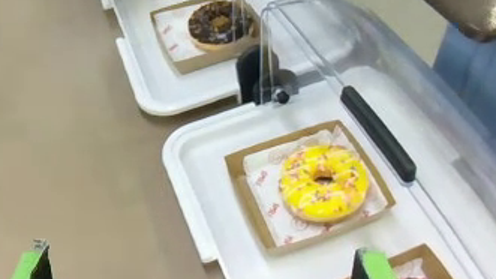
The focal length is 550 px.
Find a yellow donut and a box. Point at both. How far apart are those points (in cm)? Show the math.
Yellow donut: at (325, 180), depth ≈ 55.0 cm
Box: at (236, 161), depth ≈ 59.4 cm
Offset across the image ≈ 9.2 cm
Depth offset = 59.4 - 55.0 = 4.4 cm
Distance = √(offset across the image² + depth offset²) = √(9.2² + 4.4²) = 10.2 cm
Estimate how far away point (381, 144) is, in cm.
36.2
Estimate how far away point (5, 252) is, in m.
0.59
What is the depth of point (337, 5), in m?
0.53
